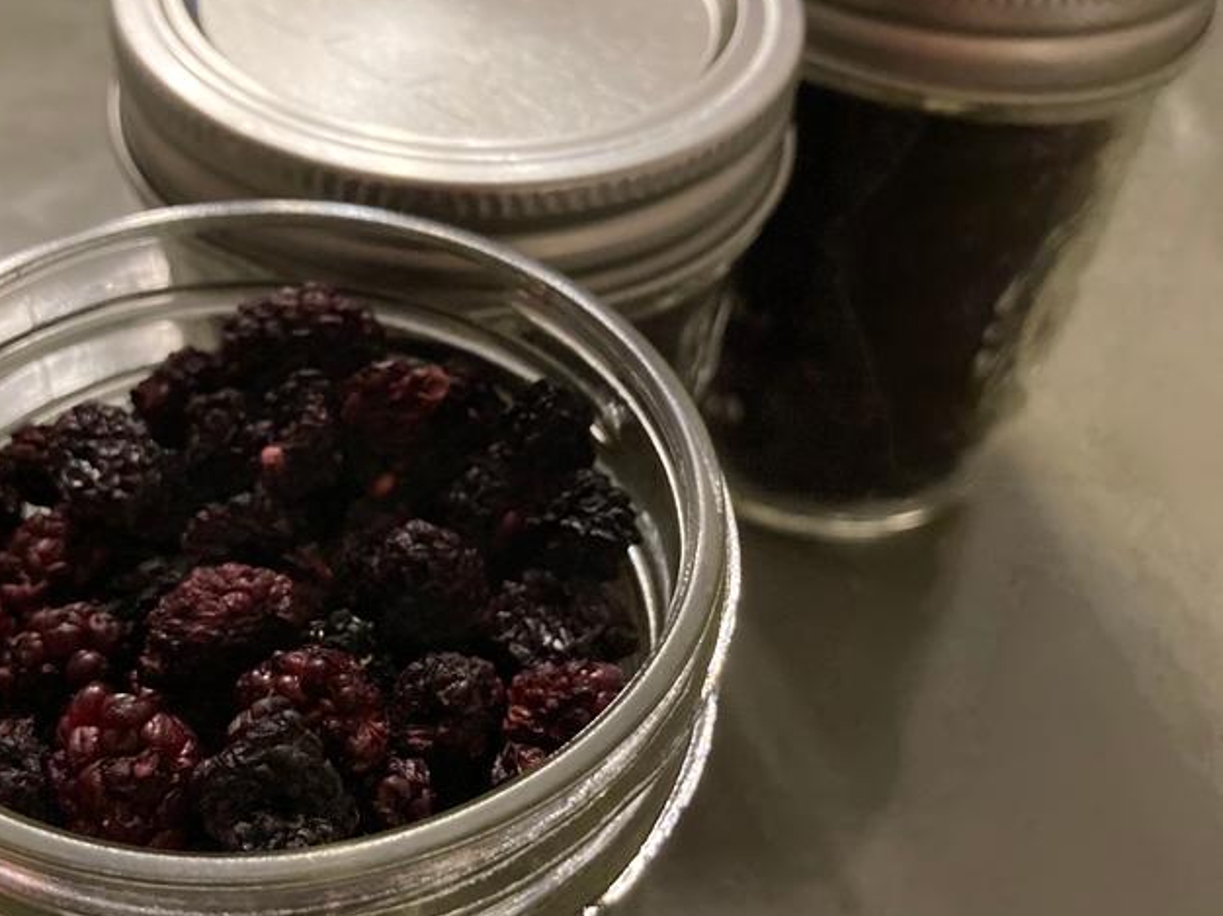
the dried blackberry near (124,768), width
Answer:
1.2 centimetres
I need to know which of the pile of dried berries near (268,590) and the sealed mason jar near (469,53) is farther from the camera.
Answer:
the sealed mason jar
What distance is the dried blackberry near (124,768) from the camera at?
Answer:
20.0 centimetres
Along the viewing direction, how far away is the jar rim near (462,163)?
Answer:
24.1 centimetres
